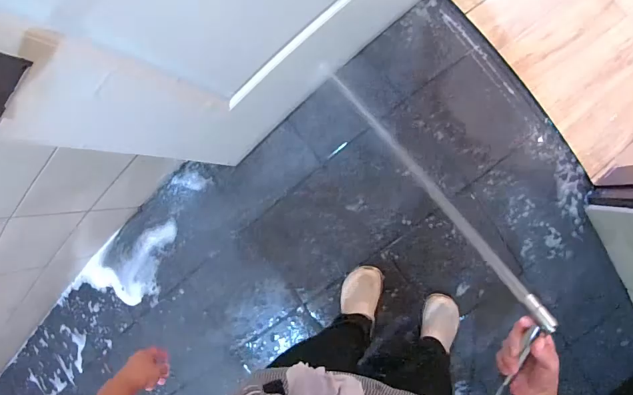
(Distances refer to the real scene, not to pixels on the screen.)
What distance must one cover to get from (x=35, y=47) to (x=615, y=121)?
1392mm

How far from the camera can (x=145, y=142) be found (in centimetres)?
81.0

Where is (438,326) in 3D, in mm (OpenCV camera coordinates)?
(348, 361, 1087)

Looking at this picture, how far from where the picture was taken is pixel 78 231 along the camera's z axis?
1274mm

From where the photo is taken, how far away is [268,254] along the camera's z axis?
4.243 feet

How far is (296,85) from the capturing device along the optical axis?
1.093 meters

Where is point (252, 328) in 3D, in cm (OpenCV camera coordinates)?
(-21.9, 44.5, 134.0)

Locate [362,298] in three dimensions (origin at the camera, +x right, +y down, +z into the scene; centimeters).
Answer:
(13.4, 29.2, 116.7)

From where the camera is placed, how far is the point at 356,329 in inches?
41.87

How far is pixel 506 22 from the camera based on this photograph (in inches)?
41.76

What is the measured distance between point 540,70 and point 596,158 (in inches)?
12.13

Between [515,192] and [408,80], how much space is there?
17.81 inches

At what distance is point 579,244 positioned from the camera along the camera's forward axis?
1055mm

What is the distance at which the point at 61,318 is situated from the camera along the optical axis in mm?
1547

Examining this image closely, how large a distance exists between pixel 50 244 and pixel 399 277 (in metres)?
1.157

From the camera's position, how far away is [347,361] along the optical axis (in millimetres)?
1038

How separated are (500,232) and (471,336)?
328 millimetres
